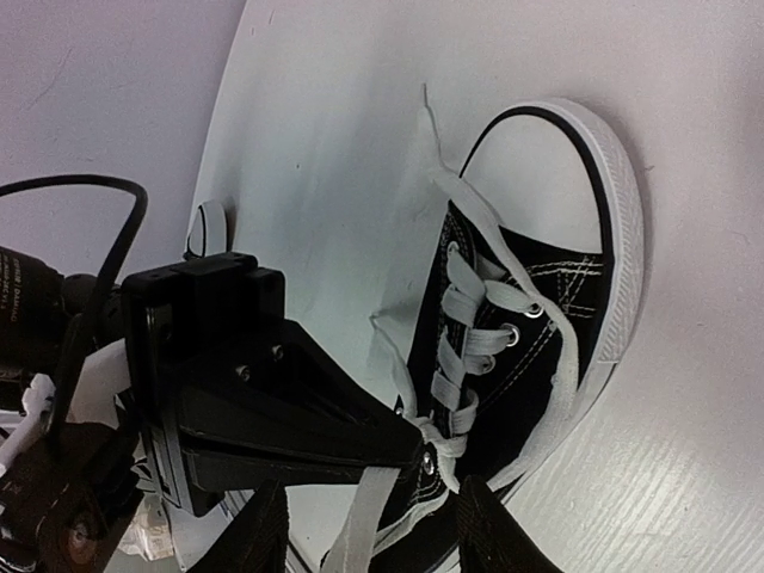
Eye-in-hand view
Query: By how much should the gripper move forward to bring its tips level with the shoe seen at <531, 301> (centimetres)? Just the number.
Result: 5.9
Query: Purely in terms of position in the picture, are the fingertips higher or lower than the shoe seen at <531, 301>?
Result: lower
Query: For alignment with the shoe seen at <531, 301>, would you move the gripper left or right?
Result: right
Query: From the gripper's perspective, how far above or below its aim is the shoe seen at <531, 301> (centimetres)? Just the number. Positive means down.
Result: -2.2
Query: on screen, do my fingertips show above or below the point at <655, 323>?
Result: below
